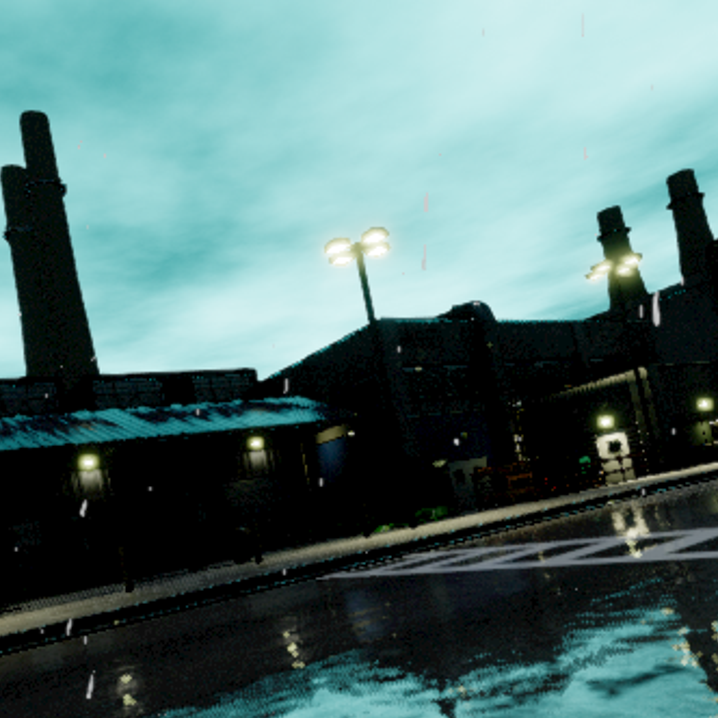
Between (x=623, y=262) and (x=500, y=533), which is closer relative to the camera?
(x=500, y=533)

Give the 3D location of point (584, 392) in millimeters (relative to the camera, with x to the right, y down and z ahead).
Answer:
(10989, 2064, 36401)

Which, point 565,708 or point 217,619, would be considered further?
point 217,619

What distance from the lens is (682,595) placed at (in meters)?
6.35

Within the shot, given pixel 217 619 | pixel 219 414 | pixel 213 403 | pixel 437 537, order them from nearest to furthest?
1. pixel 217 619
2. pixel 437 537
3. pixel 219 414
4. pixel 213 403

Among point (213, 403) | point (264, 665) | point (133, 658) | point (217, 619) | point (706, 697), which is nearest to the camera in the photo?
point (706, 697)

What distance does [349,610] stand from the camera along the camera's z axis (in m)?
8.67

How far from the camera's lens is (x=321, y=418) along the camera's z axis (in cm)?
3384

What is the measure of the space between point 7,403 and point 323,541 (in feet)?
57.3

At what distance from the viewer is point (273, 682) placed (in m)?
5.36

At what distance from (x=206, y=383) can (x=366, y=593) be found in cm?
3173

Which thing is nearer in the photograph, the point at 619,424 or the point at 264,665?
the point at 264,665

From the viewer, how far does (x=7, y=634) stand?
33.8 feet

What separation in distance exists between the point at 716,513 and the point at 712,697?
10.8 metres

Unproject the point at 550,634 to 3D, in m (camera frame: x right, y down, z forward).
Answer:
(1.54, 2.28, 5.59)

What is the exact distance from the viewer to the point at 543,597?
7347mm

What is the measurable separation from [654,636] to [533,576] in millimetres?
4145

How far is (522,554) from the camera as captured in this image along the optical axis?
1189 centimetres

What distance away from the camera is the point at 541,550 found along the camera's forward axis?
1205 centimetres

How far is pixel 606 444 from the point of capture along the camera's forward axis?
35.5m

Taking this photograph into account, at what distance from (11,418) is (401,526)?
17994 mm

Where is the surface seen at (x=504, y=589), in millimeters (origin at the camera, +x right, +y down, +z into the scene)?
(1750, 2859, 8374)

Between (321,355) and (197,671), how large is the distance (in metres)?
33.3
